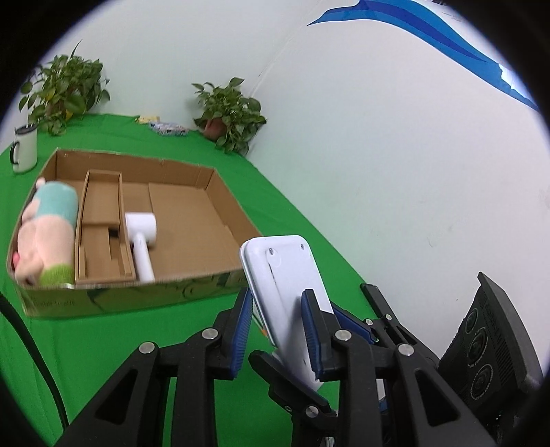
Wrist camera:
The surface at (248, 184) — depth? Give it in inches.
30.4 inches
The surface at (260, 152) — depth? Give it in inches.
39.1 inches
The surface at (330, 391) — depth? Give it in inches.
11.2 inches
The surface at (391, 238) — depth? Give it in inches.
23.3 inches
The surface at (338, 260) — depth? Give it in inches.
26.7 inches
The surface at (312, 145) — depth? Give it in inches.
30.9 inches
